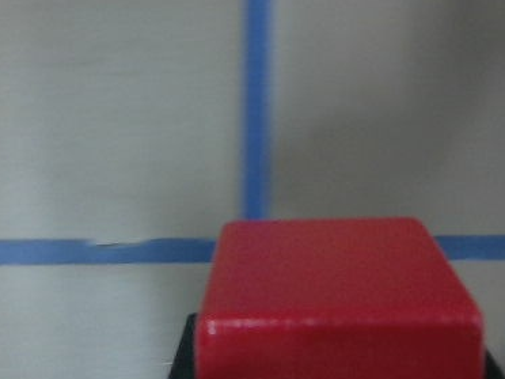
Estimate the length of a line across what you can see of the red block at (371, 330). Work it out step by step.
True size ≈ 5.2 cm
Edge pixels: (197, 330), (482, 330)
Apparent size = 482 - 197 = 285 px
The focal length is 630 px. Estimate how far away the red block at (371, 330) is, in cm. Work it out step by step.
Distance from the camera = focal length · true size / apparent size = 630 · 5.2 / 285 = 11.5 cm
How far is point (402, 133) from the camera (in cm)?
24.5
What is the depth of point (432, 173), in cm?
24.7
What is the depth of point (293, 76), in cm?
24.3
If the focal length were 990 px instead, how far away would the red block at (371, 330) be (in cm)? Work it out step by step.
Distance from the camera = focal length · true size / apparent size = 990 · 5.2 / 285 = 18.1 cm
